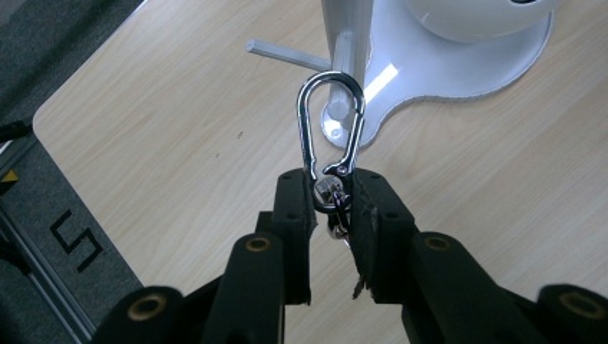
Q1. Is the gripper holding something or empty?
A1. Holding something

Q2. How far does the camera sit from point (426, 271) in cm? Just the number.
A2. 6

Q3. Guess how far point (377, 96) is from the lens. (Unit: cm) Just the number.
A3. 31

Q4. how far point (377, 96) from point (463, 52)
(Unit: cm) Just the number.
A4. 9

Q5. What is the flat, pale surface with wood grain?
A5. It is a tabletop.

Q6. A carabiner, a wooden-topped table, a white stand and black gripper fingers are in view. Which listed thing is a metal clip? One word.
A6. Carabiner

